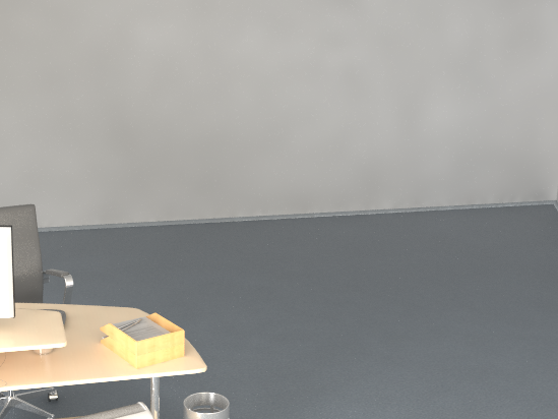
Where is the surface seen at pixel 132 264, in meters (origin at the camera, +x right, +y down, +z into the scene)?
(-1.15, 0.44, 7.07)

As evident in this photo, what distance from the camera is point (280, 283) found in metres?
6.79

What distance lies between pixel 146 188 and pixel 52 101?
1.16 meters

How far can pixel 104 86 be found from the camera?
7.72 meters

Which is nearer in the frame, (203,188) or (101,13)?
(101,13)

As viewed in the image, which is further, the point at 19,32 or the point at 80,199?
the point at 80,199

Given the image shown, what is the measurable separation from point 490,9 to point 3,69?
14.9ft

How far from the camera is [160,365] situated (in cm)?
362

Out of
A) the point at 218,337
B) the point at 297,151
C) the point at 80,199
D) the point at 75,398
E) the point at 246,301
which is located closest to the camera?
the point at 75,398

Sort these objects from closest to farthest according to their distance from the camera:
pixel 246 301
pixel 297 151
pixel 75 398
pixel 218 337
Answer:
pixel 75 398 < pixel 218 337 < pixel 246 301 < pixel 297 151

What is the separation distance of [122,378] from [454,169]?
6.05 metres

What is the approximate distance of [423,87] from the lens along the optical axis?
8.66 metres

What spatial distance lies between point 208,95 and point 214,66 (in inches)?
10.3

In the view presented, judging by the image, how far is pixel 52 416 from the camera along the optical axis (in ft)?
14.8

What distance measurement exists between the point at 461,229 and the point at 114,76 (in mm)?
3422

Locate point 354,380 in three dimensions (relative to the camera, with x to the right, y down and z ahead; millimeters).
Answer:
(423, 973, 5253)

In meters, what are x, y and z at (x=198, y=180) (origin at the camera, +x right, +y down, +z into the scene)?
(-0.73, -0.26, 8.20)

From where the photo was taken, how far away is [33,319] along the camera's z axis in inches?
142

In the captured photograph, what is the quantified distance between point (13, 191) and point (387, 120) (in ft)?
11.6

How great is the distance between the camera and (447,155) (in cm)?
893

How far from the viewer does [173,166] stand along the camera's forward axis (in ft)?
26.6

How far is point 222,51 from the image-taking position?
26.1 ft

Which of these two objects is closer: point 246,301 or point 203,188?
point 246,301
